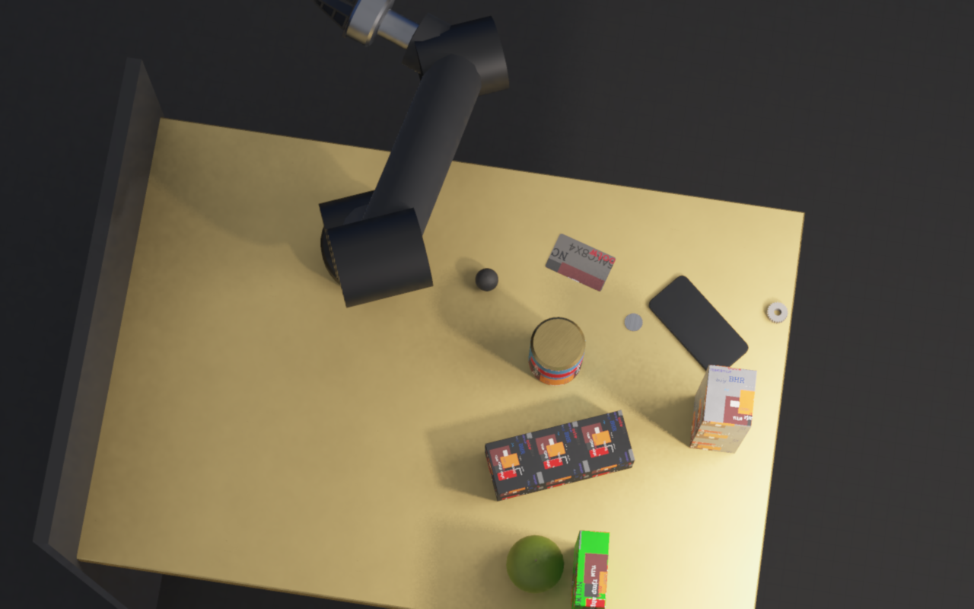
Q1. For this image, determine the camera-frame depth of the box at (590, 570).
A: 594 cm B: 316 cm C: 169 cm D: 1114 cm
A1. B

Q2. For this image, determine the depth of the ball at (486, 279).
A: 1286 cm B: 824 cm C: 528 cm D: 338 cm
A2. D

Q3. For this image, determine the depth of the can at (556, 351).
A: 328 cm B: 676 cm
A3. A

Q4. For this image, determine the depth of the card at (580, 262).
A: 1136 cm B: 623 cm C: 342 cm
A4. C

